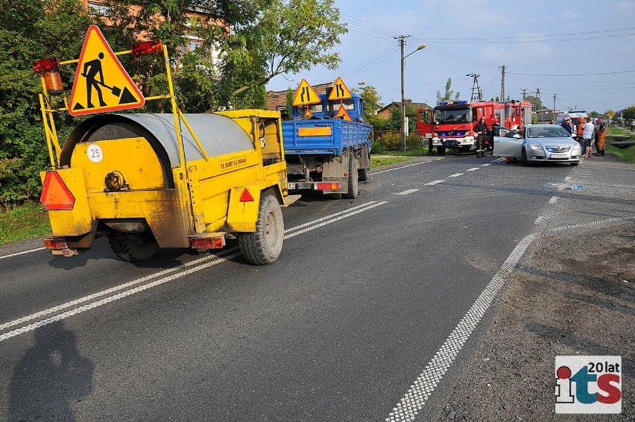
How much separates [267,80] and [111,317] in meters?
12.3

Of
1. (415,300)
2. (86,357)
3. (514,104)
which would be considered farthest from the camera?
(514,104)

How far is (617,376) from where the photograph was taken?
3113 millimetres

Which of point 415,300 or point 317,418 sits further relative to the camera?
point 415,300

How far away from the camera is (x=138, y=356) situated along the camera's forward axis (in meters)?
3.61

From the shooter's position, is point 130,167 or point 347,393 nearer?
point 347,393

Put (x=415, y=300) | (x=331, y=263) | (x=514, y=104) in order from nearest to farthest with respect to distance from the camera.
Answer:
1. (x=415, y=300)
2. (x=331, y=263)
3. (x=514, y=104)

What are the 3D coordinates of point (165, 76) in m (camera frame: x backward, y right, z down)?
(-11.59, -3.96, -3.51)

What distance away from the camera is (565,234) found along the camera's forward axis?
703 centimetres

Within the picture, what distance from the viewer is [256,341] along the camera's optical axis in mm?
3775

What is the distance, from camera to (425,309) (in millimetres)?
4320

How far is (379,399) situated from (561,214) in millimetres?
7145

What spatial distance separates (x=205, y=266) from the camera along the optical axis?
5.93 meters

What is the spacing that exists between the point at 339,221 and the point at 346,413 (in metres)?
5.77

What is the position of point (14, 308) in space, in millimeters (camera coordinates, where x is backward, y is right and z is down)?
(-4785, -3264, 1048)

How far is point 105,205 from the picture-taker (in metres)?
5.02

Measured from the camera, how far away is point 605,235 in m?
6.84

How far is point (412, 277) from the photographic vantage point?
522 cm

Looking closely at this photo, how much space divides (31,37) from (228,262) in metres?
9.15

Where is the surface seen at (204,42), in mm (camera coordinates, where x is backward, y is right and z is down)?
(-13414, -3411, -5099)

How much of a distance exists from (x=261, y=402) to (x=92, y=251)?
5321mm

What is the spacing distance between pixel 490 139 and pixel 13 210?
71.0ft

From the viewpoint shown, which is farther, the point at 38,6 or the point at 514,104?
the point at 514,104
